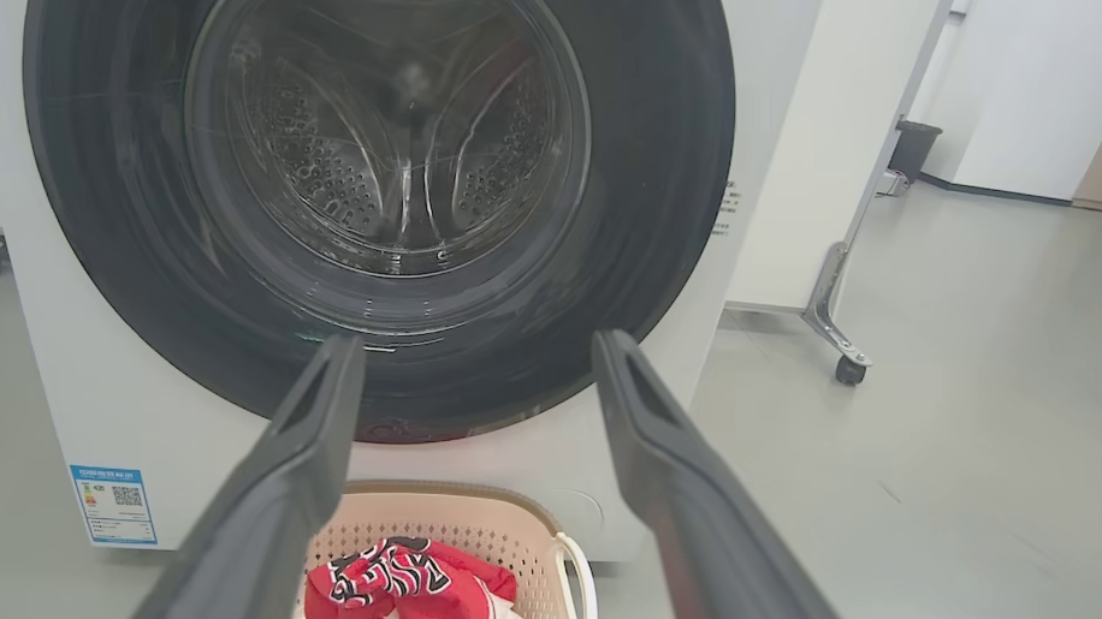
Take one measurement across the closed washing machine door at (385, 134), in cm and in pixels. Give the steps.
Physical size ≈ 45.5 cm
Endpoints: (30, 134), (732, 134)
Size in the image = 732 − 30 = 702 px
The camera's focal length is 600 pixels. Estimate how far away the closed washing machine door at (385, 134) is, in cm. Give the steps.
Depth = focal length × physical size / size in the image = 600 × 45.5 / 702 = 38.9 cm
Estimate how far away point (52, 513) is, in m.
0.633
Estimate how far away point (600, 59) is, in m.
0.389
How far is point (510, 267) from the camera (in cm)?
48.7
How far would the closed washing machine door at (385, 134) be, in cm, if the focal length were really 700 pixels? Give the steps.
Depth = focal length × physical size / size in the image = 700 × 45.5 / 702 = 45.4 cm
